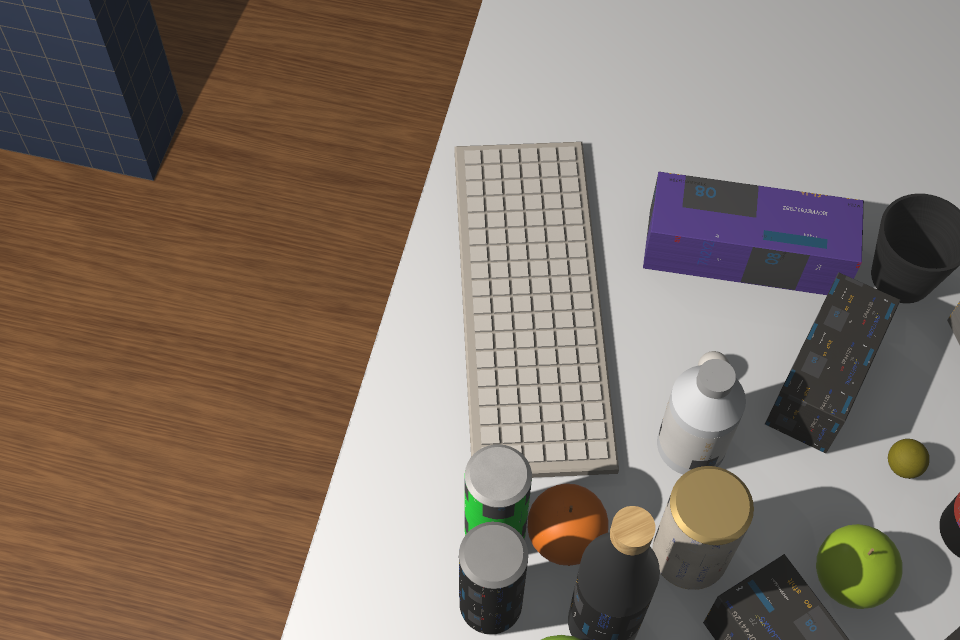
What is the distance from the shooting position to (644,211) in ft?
4.333

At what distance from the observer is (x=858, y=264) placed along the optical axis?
1.221 m

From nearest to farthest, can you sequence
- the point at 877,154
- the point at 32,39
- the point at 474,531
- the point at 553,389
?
the point at 474,531 < the point at 553,389 < the point at 877,154 < the point at 32,39

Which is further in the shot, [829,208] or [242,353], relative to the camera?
[242,353]

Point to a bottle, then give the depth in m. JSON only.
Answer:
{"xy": [616, 579], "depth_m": 0.964}

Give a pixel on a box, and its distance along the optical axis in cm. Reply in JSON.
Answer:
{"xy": [752, 233], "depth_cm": 123.0}

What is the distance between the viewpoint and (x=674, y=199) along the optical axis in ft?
4.094

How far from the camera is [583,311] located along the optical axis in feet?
4.086

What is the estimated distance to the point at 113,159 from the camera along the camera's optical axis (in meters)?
2.096

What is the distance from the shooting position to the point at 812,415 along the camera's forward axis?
1154mm

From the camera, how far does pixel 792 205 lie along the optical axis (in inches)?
49.05

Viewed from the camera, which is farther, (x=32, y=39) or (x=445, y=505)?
(x=32, y=39)

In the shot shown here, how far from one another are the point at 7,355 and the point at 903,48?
1.326 m

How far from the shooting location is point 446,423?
1207 mm

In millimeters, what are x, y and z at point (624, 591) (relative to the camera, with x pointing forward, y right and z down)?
(972, 106, 199)

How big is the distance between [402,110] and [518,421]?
1.115 m

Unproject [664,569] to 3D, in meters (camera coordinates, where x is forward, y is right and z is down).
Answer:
(1.122, 0.156, 0.211)

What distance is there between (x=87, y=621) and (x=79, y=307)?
1.608 feet

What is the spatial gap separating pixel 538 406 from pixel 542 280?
5.20 inches
